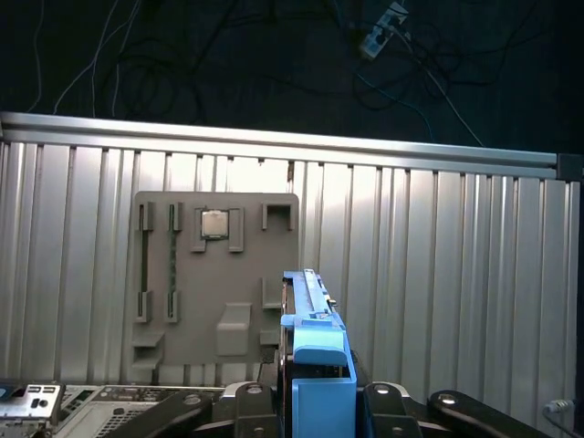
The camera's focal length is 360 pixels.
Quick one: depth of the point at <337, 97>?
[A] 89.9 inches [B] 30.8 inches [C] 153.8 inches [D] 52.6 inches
D
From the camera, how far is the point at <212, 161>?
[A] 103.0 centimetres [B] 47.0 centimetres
B
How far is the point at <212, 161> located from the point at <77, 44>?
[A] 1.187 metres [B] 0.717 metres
A
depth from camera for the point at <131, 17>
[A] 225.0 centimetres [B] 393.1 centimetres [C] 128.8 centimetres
C
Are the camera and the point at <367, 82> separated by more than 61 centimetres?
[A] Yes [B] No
A
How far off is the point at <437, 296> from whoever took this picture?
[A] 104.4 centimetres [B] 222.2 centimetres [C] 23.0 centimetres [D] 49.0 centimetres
D
